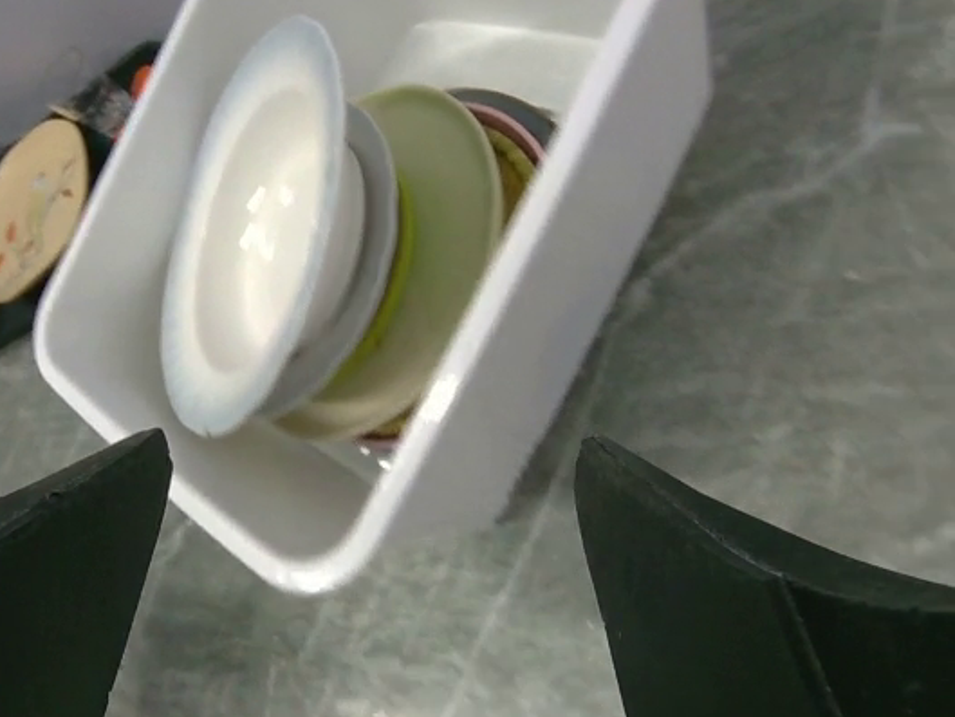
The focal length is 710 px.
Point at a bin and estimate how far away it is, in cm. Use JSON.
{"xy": [594, 204], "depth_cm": 29.5}
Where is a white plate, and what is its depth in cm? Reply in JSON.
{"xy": [260, 224], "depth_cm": 42.4}
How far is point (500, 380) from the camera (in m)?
0.298
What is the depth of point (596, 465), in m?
0.134
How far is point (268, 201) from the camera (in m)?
0.420
